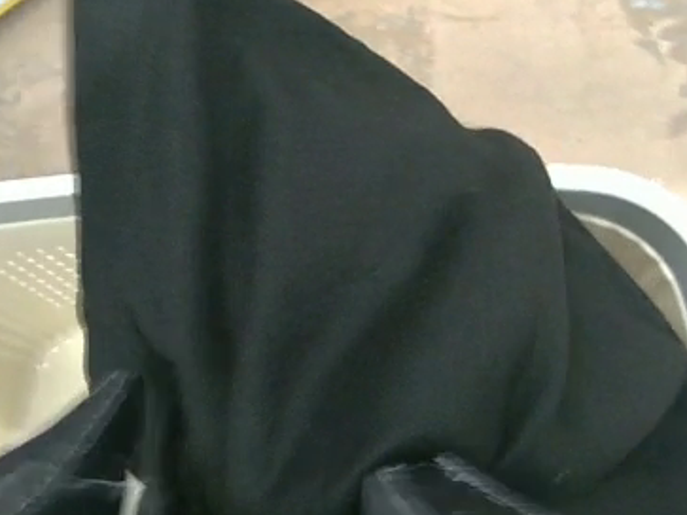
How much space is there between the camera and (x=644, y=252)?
27.4 centimetres

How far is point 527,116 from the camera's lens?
48.7 cm

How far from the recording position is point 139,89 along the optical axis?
148 millimetres

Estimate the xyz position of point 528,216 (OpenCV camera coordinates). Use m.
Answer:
(0.037, -0.008, 0.151)

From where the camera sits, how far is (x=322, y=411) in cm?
11.8

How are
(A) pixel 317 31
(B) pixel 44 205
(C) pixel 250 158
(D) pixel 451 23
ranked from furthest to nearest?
(D) pixel 451 23 → (B) pixel 44 205 → (A) pixel 317 31 → (C) pixel 250 158

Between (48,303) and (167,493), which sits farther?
(48,303)

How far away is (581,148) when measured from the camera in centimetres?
47.6

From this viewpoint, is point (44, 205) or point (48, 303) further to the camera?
point (48, 303)

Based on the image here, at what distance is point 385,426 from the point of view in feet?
0.38

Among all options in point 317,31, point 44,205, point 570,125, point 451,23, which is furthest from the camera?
point 451,23

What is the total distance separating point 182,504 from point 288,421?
0.03 m

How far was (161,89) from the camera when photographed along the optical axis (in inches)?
5.71

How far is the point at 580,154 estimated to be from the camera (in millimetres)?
475

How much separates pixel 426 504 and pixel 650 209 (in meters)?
0.20

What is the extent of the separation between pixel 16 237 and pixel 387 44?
29.9 cm

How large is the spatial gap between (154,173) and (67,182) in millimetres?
158

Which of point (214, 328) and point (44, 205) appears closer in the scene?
point (214, 328)

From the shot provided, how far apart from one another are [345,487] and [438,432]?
0.101 ft

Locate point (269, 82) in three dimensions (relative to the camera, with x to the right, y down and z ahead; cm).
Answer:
(-1.5, -3.6, 15.0)

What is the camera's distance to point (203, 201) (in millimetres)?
136

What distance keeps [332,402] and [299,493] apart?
0.01m

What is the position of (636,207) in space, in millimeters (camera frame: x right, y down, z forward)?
(99, -17, 260)
